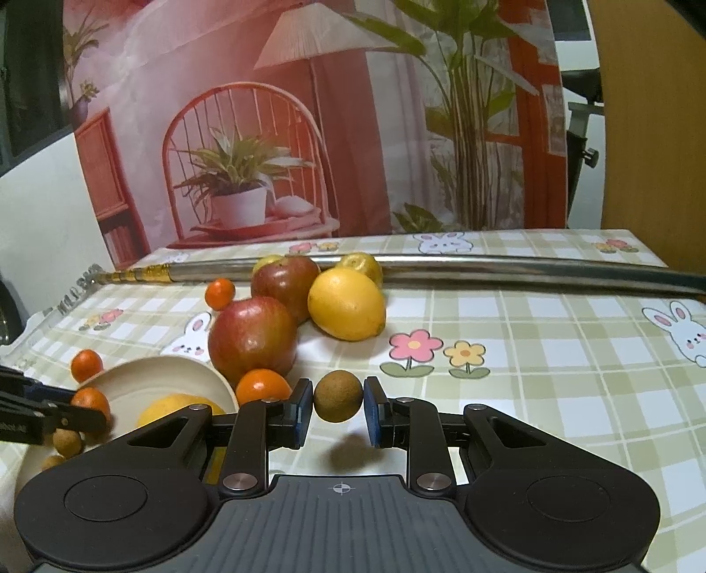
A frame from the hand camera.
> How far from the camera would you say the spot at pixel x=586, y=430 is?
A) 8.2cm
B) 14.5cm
B)
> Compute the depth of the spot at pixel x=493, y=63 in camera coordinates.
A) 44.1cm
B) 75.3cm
A)
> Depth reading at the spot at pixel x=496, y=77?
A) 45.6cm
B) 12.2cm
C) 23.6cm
A)
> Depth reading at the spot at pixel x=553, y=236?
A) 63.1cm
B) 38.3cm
B)
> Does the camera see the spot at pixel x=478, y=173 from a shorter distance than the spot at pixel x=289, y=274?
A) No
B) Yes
A)
